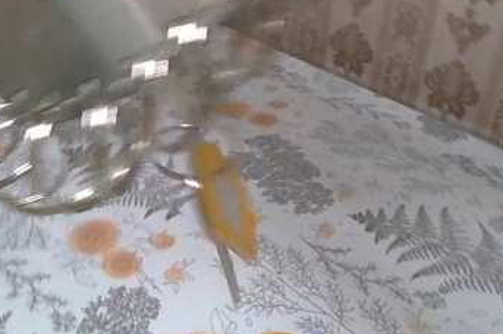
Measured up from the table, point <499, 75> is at 6 cm.
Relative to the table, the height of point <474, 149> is 0 cm.
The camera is 33 cm above the table.
